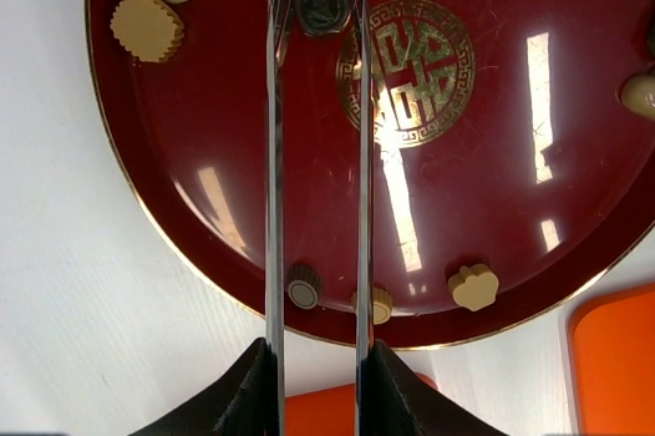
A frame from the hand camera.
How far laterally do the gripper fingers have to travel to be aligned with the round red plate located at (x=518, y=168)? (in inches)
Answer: 4.2 in right
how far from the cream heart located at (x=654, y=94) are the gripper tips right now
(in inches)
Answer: ~8.5 in
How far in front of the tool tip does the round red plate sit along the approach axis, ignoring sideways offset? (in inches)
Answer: ~5.4 in
